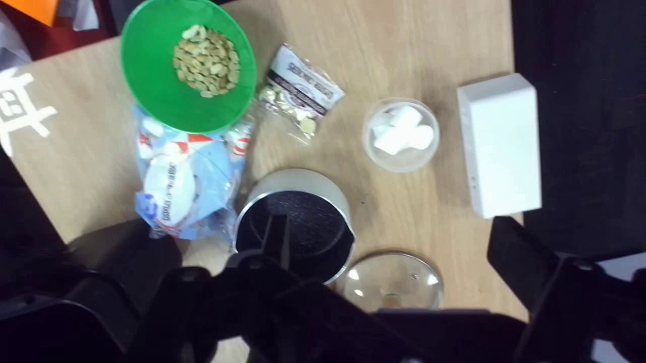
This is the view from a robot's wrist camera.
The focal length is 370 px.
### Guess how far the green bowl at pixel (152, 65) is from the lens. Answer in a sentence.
The image puts the green bowl at pixel (152, 65) at a depth of 47.6 cm.

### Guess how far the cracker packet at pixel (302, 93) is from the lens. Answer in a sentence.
The image puts the cracker packet at pixel (302, 93) at a depth of 50.1 cm.

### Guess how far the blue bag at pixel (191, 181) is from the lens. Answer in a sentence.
The image puts the blue bag at pixel (191, 181) at a depth of 50.2 cm.

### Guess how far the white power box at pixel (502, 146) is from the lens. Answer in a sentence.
The image puts the white power box at pixel (502, 146) at a depth of 48.2 cm.

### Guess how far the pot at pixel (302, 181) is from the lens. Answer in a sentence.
The image puts the pot at pixel (302, 181) at a depth of 51.7 cm.

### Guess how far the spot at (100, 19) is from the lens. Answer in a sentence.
The image puts the spot at (100, 19) at a depth of 70.5 cm.

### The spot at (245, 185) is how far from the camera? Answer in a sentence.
In this image, the depth of the spot at (245, 185) is roughly 57.4 cm.

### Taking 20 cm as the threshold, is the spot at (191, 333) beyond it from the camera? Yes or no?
no

